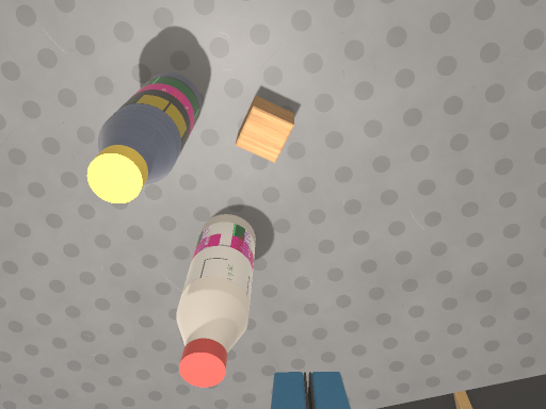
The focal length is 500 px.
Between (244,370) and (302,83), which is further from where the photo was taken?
(244,370)

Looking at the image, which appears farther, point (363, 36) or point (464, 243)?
point (464, 243)

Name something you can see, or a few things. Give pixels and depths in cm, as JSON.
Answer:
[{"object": "cube", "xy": [265, 129], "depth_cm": 38.6}, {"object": "bottle", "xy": [144, 137], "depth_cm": 29.2}]

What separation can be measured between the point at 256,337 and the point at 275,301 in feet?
0.16

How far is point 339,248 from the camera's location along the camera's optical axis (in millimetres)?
473

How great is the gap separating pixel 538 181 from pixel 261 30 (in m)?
0.27

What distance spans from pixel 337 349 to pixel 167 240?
0.698ft

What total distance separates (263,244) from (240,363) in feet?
0.50

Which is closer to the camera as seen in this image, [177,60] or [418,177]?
[177,60]

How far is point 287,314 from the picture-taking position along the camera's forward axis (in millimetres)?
509

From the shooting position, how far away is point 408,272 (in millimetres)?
483

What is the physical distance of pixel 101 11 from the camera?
382 mm

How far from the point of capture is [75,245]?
1.563 feet

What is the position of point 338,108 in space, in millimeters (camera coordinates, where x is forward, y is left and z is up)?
(413, -54, 79)

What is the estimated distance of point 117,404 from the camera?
570 millimetres

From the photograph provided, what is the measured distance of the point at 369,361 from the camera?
535 mm

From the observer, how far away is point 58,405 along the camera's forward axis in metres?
0.57

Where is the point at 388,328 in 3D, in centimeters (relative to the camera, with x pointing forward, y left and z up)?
(51.5, -11.9, -12.7)
